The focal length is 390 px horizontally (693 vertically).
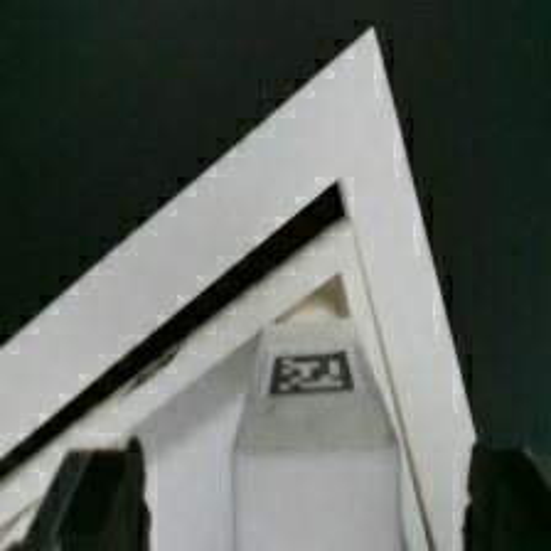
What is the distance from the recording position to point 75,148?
161mm

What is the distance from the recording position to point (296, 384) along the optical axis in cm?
9.5

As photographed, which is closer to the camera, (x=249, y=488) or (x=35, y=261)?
(x=249, y=488)

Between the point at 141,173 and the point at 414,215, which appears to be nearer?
the point at 414,215

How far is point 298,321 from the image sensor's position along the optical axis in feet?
0.443

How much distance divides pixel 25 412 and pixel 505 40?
0.636ft

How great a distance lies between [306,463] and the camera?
71mm

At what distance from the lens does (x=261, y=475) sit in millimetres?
72

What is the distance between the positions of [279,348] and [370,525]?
0.051m

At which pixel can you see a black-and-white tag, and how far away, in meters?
(311,375), 0.099 meters

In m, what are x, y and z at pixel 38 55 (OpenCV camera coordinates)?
(-0.099, -0.050, 0.159)

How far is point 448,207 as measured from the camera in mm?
152

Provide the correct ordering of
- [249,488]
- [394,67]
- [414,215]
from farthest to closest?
1. [394,67]
2. [414,215]
3. [249,488]

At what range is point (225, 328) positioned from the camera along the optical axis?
134mm

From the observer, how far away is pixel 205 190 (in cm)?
13.2

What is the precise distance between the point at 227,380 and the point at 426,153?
3.71 inches

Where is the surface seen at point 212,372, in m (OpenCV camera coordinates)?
(-0.028, 0.024, 0.161)

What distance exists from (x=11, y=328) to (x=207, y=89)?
0.104 metres
